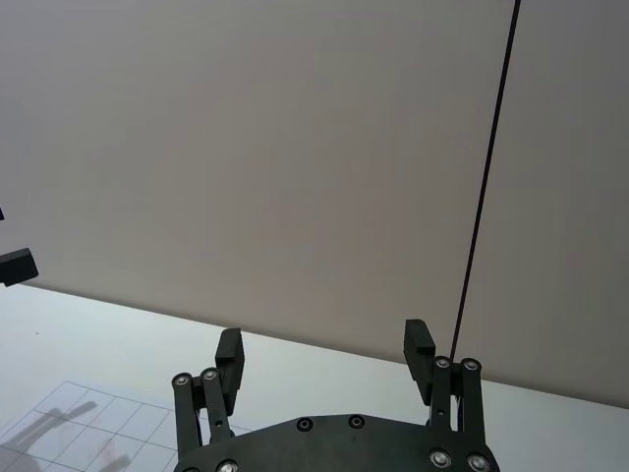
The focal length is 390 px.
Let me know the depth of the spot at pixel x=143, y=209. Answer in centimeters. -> 49.5 centimeters.
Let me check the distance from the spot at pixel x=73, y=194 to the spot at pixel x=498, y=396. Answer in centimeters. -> Close to 57.8 centimeters.
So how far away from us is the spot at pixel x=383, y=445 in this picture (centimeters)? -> It's 9.7 centimeters away.
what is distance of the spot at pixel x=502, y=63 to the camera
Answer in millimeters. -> It's 314 millimeters away.
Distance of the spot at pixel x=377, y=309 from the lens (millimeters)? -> I'd estimate 435 millimeters.
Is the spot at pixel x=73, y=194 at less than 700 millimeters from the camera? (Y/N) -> Y
